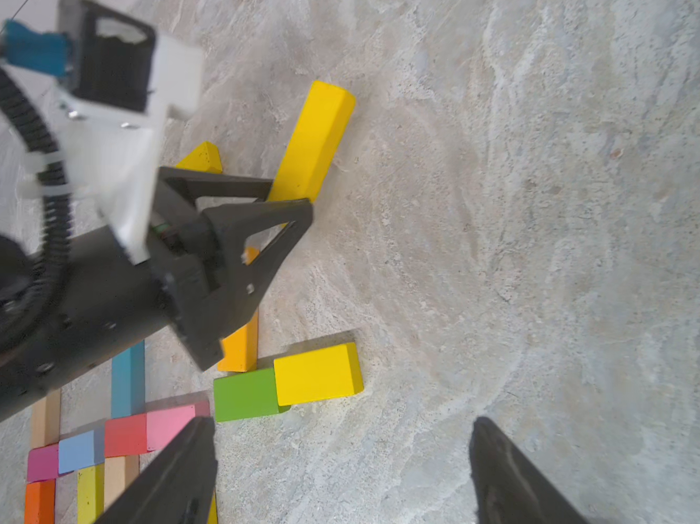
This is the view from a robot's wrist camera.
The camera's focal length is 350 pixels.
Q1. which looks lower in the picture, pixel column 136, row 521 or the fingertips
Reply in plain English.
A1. Pixel column 136, row 521 is lower in the picture.

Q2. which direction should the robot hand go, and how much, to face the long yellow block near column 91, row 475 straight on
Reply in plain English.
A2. Needs 23.0cm left and 24.9cm down to point at the long yellow block near column 91, row 475.

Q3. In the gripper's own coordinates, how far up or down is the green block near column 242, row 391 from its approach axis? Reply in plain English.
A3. The up/down move of the end effector in its own frame that lines it up with the green block near column 242, row 391 is 13.0cm down.

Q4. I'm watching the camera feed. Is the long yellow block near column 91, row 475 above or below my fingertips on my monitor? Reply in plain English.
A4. In the picture, the long yellow block near column 91, row 475 is below the fingertips.

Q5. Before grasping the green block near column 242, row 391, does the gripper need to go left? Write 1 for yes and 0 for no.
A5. 1

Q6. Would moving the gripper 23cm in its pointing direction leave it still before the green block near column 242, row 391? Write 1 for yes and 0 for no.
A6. 0

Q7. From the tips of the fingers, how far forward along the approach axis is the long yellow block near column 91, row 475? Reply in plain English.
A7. Approximately 13.4cm.

